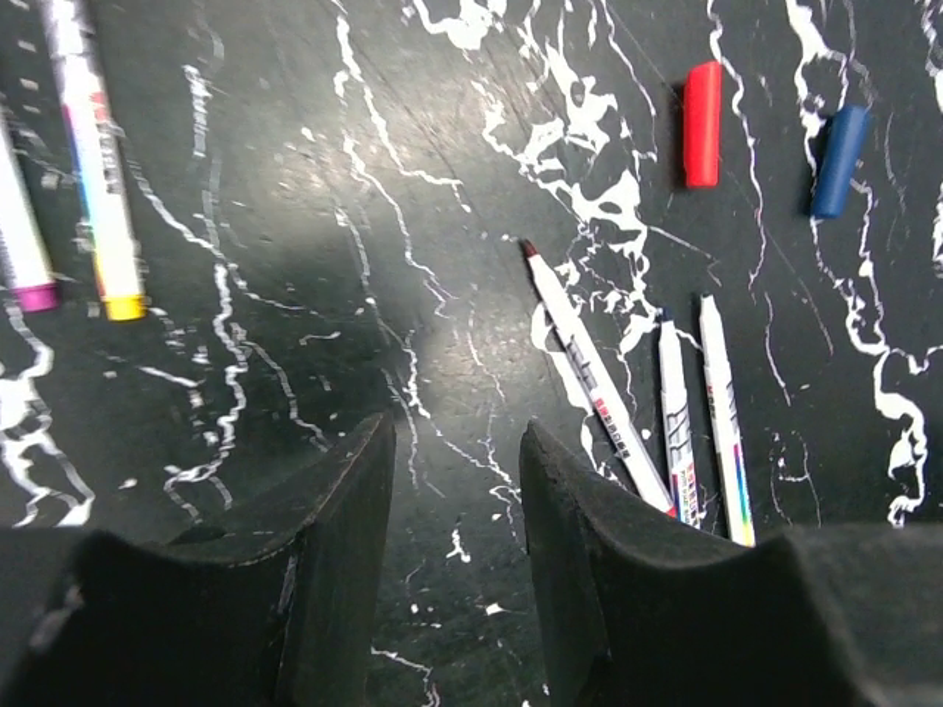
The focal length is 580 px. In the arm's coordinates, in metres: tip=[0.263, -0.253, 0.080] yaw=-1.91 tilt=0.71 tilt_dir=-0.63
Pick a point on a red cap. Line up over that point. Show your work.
Red cap: pixel (702, 89)
Where the gripper would land: (412, 372)
Gap right in the picture ≈ 0.103 m
Gap up in the picture ≈ 0.101 m
Picture right, in the arm's axes = (cos(yaw), sin(yaw)) = (cos(-1.91), sin(-1.91)) = (-0.333, -0.943)
Picture up, in the arm's axes = (-sin(yaw), cos(yaw)) = (0.943, -0.333)
Move = gap right × picture right + gap up × picture up = 0.103 × (-0.333, -0.943) + 0.101 × (0.943, -0.333) = (0.061, -0.131) m
Goal = tip + move = (0.263, -0.253) + (0.061, -0.131) = (0.324, -0.384) m
Distance to move = √(0.061² + (-0.131)²) = 0.145 m
Lined up before the move (within 0.02 m)? 0.145 ≥ 0.02, so no
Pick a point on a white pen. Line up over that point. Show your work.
White pen: pixel (575, 338)
Where the gripper would land: (412, 372)
Gap right in the picture ≈ 0.061 m
Gap up in the picture ≈ 0.012 m
Picture right, in the arm's axes = (cos(yaw), sin(yaw)) = (cos(-1.91), sin(-1.91)) = (-0.333, -0.943)
Picture up, in the arm's axes = (-sin(yaw), cos(yaw)) = (0.943, -0.333)
Move = gap right × picture right + gap up × picture up = 0.061 × (-0.333, -0.943) + 0.012 × (0.943, -0.333) = (-0.009, -0.062) m
Goal = tip + move = (0.263, -0.253) + (-0.009, -0.062) = (0.254, -0.315) m
Distance to move = √((-0.009)² + (-0.062)²) = 0.063 m
Lined up before the move (within 0.02 m)? 0.063 ≥ 0.02, so no
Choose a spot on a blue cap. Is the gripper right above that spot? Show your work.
Blue cap: pixel (849, 125)
Where the gripper would land: (412, 372)
Gap right in the picture ≈ 0.171 m
Gap up in the picture ≈ 0.093 m
Picture right, in the arm's axes = (cos(yaw), sin(yaw)) = (cos(-1.91), sin(-1.91)) = (-0.333, -0.943)
Picture up, in the arm's axes = (-sin(yaw), cos(yaw)) = (0.943, -0.333)
Move = gap right × picture right + gap up × picture up = 0.171 × (-0.333, -0.943) + 0.093 × (0.943, -0.333) = (0.031, -0.192) m
Goal = tip + move = (0.263, -0.253) + (0.031, -0.192) = (0.294, -0.445) m
Distance to move = √(0.031² + (-0.192)²) = 0.194 m
Lined up (within 0.02 m)? 0.194 ≥ 0.02, so no
